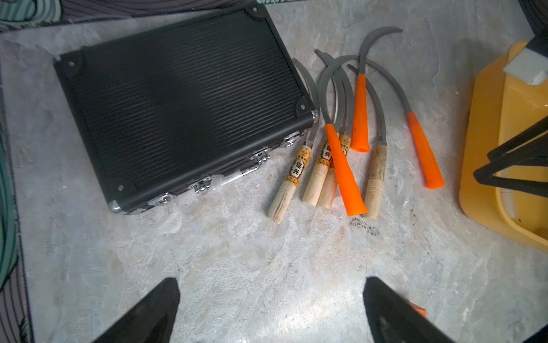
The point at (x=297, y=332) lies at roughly 29 cm from the camera.
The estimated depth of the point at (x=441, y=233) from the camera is 36 cm.
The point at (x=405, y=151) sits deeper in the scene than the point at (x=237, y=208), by 7 cm.
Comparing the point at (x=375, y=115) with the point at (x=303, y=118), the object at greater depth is the point at (x=375, y=115).
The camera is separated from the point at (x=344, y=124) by 35 cm.
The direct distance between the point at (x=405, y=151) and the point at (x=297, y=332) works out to 35 cm.
